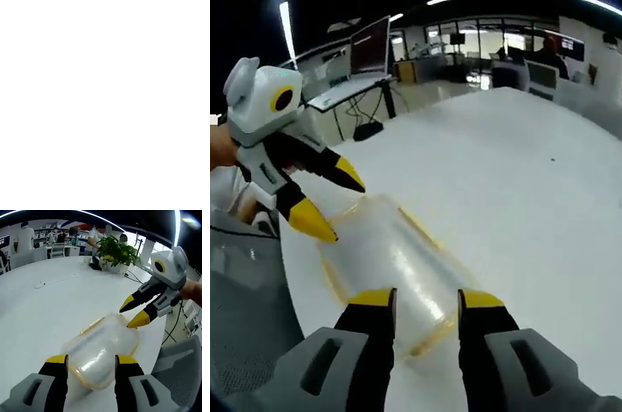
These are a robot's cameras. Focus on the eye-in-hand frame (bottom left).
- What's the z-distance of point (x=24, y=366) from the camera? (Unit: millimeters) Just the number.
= 123
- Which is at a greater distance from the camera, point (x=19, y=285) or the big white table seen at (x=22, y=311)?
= point (x=19, y=285)
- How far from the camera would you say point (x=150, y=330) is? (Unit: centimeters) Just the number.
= 33.1
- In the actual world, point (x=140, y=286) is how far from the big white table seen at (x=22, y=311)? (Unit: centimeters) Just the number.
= 38.5
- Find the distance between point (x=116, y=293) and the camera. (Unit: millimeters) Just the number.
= 467
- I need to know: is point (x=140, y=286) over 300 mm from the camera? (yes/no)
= no
